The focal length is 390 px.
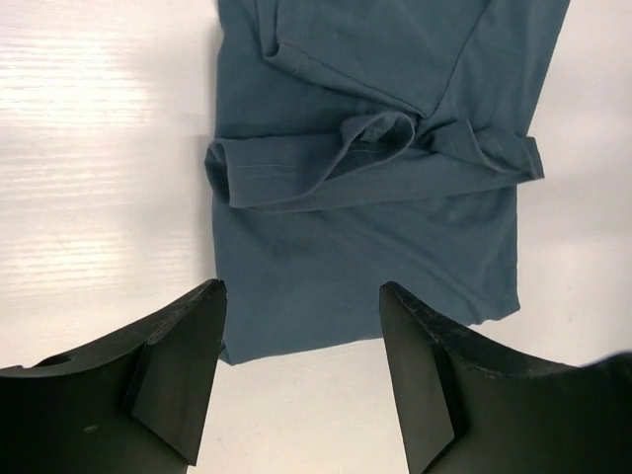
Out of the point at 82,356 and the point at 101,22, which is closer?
the point at 82,356

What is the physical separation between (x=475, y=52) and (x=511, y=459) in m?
0.255

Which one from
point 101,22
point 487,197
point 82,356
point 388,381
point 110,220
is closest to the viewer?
point 82,356

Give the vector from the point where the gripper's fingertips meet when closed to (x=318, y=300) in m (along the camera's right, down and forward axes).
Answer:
(0.006, 0.025, 0.126)

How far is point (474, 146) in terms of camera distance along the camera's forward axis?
251 millimetres

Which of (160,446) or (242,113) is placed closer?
(160,446)

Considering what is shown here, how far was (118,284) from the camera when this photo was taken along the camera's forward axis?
0.243m

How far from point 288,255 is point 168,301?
8.7 centimetres

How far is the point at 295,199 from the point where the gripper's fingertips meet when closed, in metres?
0.100

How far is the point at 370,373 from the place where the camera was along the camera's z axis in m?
0.346

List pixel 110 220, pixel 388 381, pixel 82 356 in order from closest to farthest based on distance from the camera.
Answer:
pixel 82 356 < pixel 110 220 < pixel 388 381

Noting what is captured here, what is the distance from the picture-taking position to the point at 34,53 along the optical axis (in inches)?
7.41

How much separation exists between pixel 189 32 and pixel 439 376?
212 millimetres

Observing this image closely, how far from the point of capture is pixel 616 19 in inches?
11.57

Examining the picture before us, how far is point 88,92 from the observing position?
201mm

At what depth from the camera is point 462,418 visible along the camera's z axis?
67 mm

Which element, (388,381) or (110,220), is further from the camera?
(388,381)

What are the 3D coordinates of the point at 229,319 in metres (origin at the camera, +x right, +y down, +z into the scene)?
(-0.059, 0.051, 0.257)

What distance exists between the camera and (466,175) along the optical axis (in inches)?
10.60

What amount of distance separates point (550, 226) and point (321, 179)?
257mm

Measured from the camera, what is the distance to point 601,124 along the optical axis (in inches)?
12.97

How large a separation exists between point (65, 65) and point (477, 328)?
375mm

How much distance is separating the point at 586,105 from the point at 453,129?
15.1 cm

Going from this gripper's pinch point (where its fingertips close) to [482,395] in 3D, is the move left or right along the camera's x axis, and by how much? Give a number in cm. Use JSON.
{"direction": "right", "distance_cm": 3.1}

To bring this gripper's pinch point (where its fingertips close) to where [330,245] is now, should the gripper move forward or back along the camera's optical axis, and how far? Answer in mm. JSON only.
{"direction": "forward", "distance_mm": 112}

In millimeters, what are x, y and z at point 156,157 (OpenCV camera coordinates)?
(-95, -50, 224)

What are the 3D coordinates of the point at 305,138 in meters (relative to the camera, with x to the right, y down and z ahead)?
(-0.008, -0.062, 0.229)
